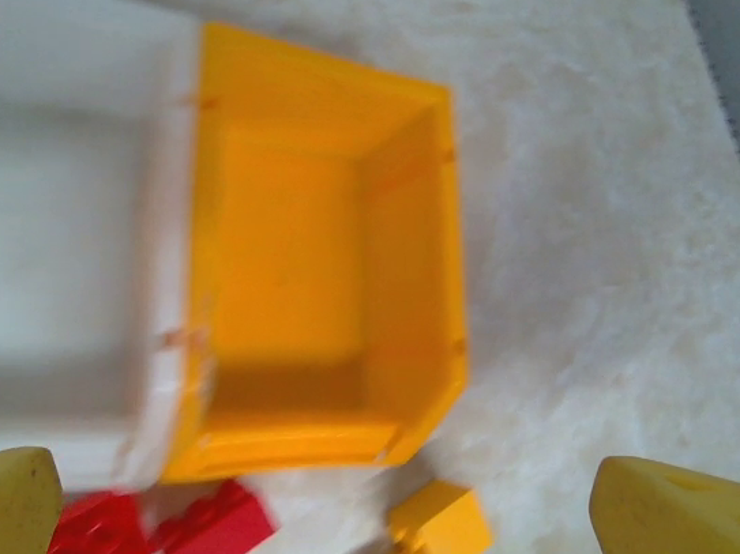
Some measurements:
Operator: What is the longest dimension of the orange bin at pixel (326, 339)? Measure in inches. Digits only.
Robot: 7.1
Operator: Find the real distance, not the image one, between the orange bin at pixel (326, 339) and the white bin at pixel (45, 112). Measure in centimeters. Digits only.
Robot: 17.7
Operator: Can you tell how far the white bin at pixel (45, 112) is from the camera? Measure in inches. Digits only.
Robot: 9.9
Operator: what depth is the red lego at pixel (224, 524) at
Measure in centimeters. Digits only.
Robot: 22.6
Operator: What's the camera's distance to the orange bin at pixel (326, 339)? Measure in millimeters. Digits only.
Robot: 290
